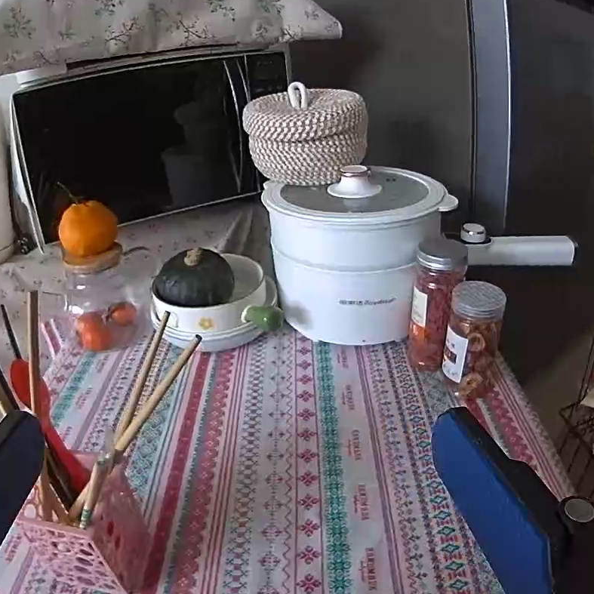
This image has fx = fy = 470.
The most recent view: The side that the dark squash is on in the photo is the left.
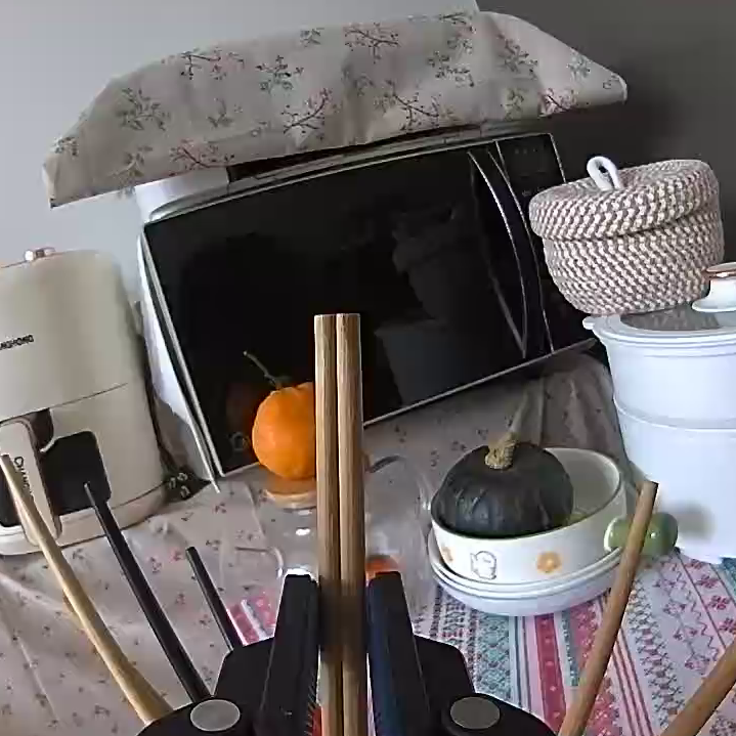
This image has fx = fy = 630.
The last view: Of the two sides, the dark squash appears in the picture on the right.
